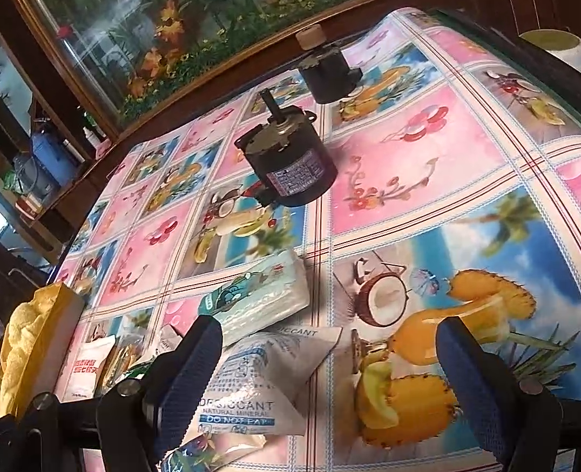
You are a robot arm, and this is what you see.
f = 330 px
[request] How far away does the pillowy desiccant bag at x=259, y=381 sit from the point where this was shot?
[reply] 5.5 inches
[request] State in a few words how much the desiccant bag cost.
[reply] Can't tell from the photo.
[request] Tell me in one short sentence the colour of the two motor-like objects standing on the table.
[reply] The two motor-like objects are black.
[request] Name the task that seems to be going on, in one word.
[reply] Sorting
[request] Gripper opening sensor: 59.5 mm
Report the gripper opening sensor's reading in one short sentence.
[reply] The gripper opening sensor reads 59.5 mm.
